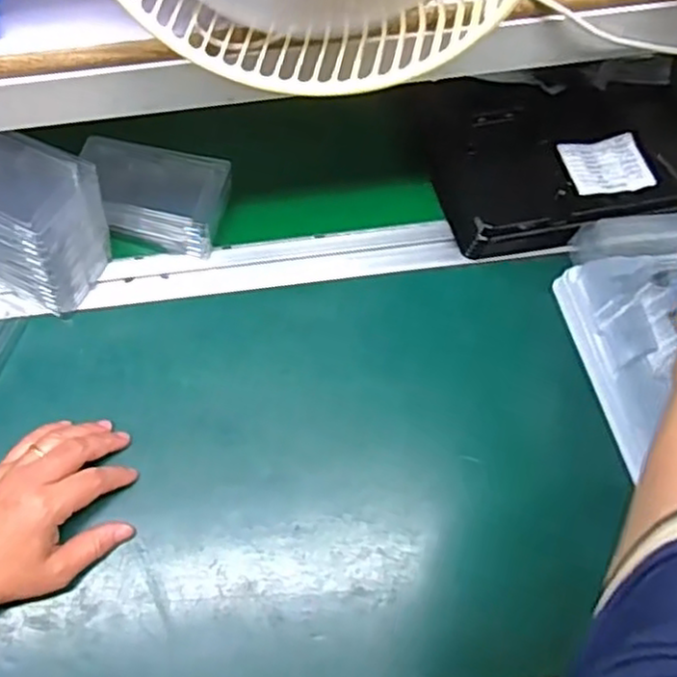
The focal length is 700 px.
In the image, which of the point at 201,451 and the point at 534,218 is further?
the point at 534,218

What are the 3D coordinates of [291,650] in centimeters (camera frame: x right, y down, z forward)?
(-3.6, 20.3, 47.4)

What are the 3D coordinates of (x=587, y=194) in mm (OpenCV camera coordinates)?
(184, -114, 604)

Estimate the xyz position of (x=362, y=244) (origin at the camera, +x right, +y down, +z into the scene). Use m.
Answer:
(0.014, -0.079, 0.598)

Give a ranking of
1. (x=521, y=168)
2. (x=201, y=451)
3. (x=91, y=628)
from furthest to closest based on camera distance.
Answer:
1. (x=521, y=168)
2. (x=201, y=451)
3. (x=91, y=628)

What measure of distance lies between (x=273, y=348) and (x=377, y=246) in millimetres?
126

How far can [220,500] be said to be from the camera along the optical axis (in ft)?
1.644

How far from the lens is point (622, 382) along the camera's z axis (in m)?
0.562

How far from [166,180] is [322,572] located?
327mm

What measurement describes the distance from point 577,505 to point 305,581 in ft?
0.629

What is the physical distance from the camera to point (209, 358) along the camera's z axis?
0.541 meters

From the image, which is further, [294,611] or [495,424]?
[495,424]

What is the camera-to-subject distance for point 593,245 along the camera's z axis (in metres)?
0.570

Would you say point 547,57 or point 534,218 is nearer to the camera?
point 547,57

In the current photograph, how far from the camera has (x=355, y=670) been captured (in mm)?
477

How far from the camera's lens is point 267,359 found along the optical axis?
1.805 feet

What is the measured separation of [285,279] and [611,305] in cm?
23.6

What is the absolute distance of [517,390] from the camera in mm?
562

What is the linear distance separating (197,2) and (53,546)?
0.341 m

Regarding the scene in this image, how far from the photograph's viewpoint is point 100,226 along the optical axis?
516 millimetres

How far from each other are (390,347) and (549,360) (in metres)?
0.114

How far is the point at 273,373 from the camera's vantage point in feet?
1.793

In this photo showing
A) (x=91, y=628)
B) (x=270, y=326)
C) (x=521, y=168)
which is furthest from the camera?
(x=521, y=168)
